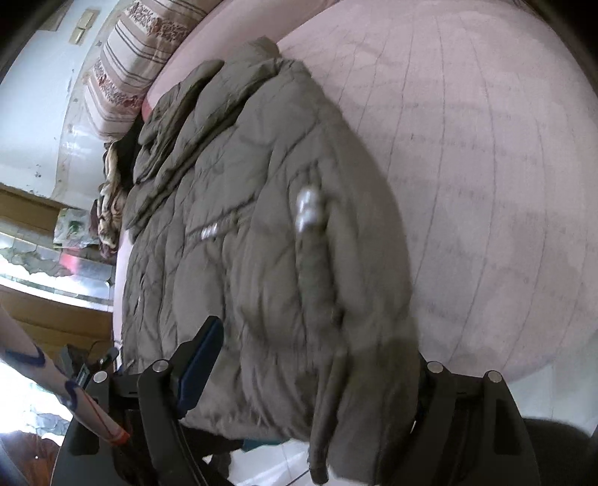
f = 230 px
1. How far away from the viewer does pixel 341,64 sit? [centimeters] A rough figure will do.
Around 20 cm
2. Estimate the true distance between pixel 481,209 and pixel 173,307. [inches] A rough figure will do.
Around 10 in
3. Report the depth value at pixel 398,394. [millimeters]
Around 61 mm
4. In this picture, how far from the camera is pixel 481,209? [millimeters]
Around 93 mm
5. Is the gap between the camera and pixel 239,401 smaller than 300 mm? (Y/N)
Y
